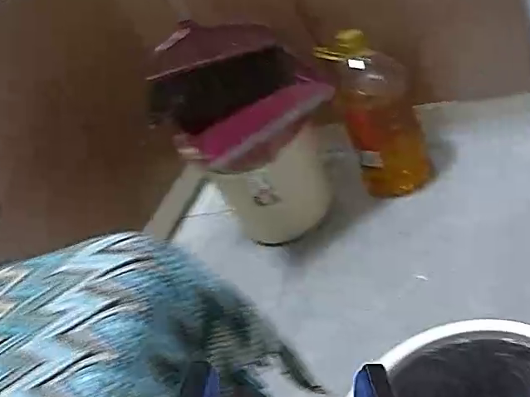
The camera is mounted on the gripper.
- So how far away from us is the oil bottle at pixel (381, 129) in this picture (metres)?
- Maybe 0.977 m.
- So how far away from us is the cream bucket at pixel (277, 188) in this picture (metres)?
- Maybe 0.995 m.
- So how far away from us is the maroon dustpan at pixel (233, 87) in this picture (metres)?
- Maybe 0.941 m.
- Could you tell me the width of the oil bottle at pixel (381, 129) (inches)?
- Maybe 5.7 in.
